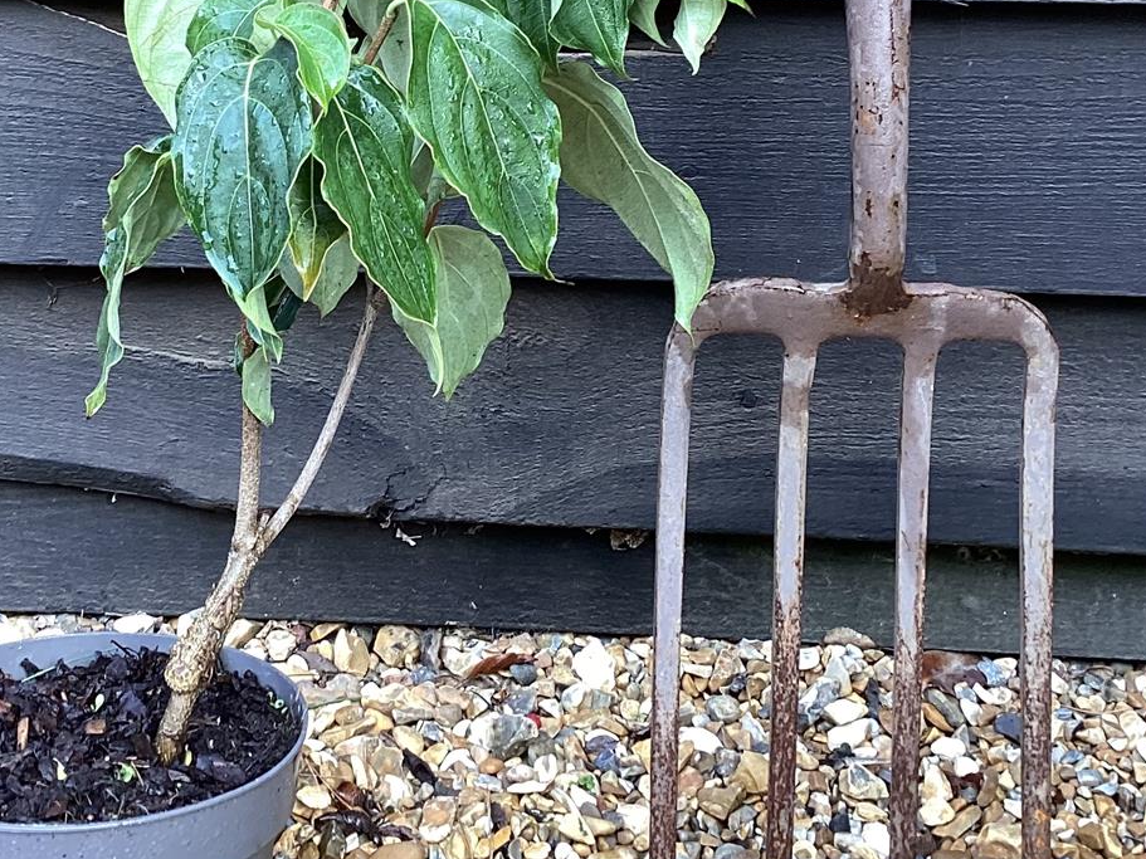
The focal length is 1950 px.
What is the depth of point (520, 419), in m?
1.181
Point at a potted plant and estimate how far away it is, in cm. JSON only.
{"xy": [370, 57], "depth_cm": 84.5}
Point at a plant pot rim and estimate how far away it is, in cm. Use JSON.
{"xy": [61, 657], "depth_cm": 99.7}
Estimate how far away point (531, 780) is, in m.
1.098
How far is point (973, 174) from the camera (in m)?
1.127
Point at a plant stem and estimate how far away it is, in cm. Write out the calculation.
Position in the image: (253, 545)
Edge pixels: (162, 759), (375, 287)
Size in the image = sqrt((375 - 162)^2 + (759 - 287)^2) = 518 px
True size: about 24.0 cm
Depth = focal length * true size / size in the image = 1950 * 24.0 / 518 = 90.3 cm
